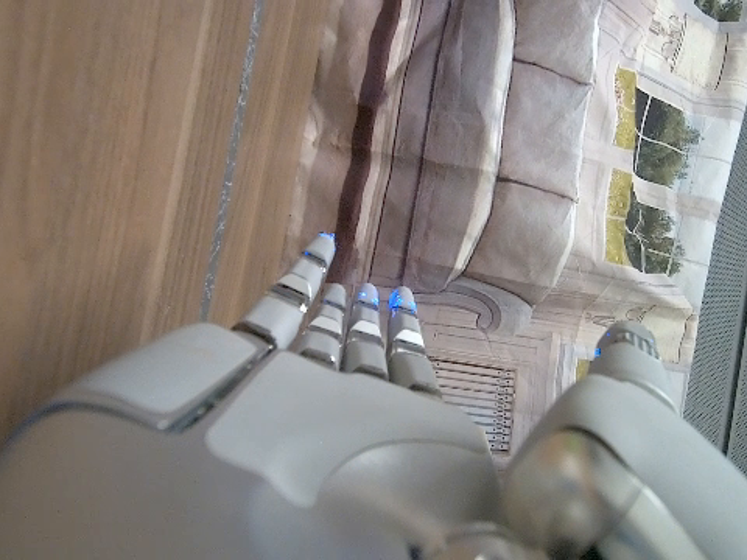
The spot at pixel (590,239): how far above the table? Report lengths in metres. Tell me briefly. Its height is 0.483 meters.
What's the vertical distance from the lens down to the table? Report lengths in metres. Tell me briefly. It's 0.124 meters up.
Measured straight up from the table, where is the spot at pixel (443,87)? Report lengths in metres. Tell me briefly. Its height is 0.203 meters.
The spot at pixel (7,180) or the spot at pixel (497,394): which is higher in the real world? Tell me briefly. The spot at pixel (497,394) is higher.
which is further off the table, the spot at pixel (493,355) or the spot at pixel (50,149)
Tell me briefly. It's the spot at pixel (493,355).
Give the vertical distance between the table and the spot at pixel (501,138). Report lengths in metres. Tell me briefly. It's 0.304 meters up.
